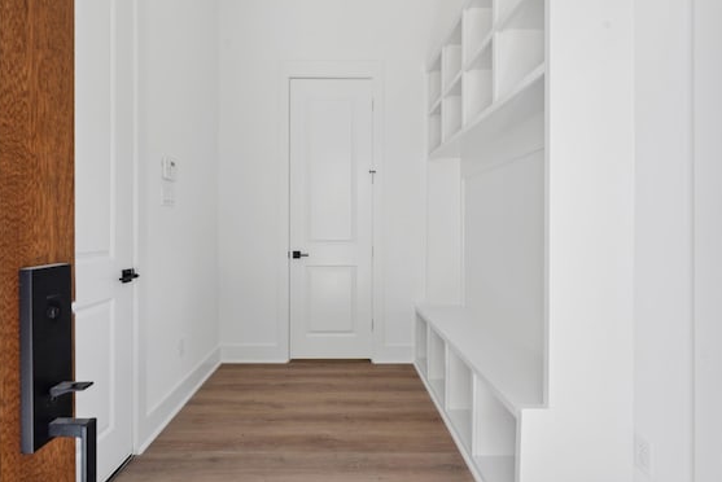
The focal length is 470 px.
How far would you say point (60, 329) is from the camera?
0.49 meters

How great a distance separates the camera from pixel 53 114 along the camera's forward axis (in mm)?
498

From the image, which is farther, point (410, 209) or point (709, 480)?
point (410, 209)

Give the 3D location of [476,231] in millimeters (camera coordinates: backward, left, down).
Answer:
(-3161, -764, -64)

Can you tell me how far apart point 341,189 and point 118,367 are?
7.37ft

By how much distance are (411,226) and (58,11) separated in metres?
3.43

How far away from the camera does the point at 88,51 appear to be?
1.79m

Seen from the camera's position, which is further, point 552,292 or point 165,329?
point 165,329

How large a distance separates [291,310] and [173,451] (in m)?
1.70

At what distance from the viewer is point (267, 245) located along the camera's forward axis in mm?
3815

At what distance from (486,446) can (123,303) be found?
174 centimetres

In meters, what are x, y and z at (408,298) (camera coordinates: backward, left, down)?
(-3.86, -0.39, 0.47)

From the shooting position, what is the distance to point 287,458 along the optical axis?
7.19 ft

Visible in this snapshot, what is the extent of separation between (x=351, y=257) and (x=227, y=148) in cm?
134

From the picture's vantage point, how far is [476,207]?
316 centimetres

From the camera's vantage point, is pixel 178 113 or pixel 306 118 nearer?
pixel 178 113

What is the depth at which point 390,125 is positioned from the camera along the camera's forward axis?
12.6 ft

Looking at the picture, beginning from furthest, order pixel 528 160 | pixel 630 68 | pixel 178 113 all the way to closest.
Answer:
pixel 178 113 → pixel 528 160 → pixel 630 68

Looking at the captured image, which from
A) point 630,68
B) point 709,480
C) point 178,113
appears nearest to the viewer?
point 709,480

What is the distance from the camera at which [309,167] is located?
3.84 m

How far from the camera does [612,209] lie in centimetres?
160

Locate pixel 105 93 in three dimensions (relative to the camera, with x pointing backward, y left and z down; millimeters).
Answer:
(-1933, 1060, -610)

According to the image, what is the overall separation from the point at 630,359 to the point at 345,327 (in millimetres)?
2501
